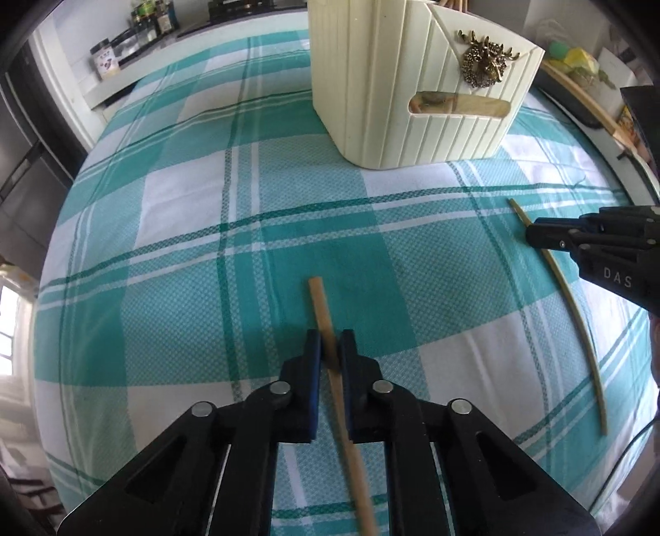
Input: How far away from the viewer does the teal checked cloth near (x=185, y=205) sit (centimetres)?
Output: Roughly 16.3 centimetres from the viewpoint.
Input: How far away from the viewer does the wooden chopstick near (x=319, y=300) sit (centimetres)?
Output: Roughly 13.4 centimetres from the viewpoint.
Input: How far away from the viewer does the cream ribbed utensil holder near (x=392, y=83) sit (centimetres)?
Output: Roughly 10.7 centimetres from the viewpoint.
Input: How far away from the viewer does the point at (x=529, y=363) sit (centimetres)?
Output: Roughly 11.4 centimetres from the viewpoint.
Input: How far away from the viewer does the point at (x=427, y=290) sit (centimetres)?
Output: Roughly 13.7 centimetres from the viewpoint.
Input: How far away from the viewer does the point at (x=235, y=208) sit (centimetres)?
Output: Roughly 16.0 centimetres from the viewpoint.
